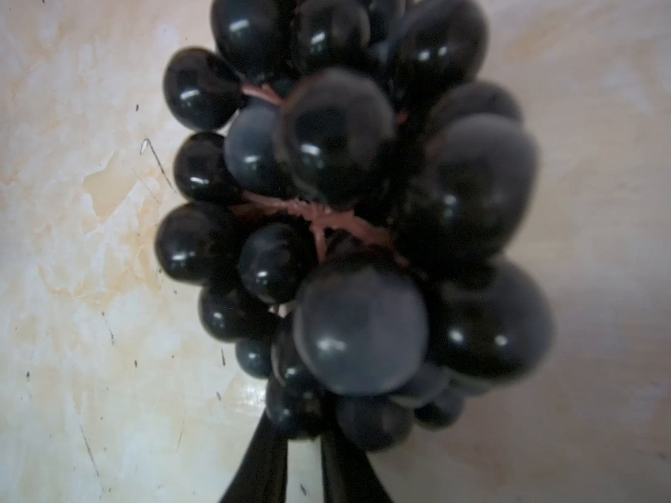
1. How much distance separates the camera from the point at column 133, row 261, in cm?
~12.9 cm
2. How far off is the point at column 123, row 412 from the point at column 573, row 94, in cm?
~20.6 cm
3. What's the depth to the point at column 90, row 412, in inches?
~5.2 in
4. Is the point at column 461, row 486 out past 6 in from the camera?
nope
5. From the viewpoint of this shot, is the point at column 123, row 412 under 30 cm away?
yep
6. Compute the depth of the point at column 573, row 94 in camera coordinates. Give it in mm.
~86 mm
